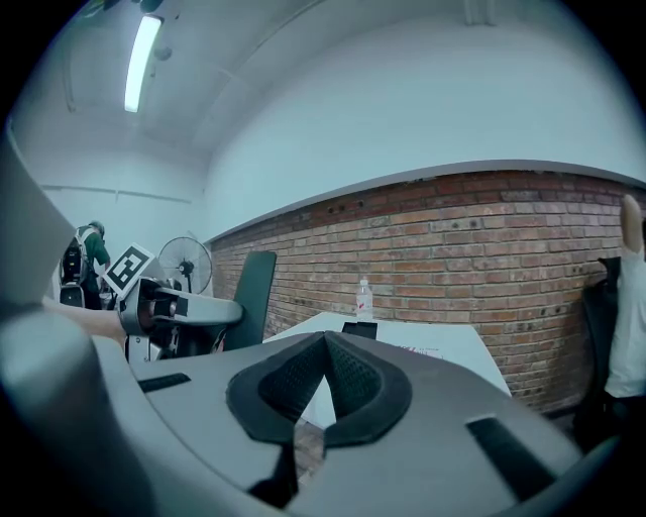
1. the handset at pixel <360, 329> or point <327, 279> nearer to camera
the handset at pixel <360, 329>
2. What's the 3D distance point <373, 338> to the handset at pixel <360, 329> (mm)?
61 millimeters
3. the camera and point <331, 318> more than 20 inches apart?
yep
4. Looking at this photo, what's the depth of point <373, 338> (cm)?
42.5 centimeters
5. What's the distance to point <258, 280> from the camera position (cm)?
19.8 centimeters
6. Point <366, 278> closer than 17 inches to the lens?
nope
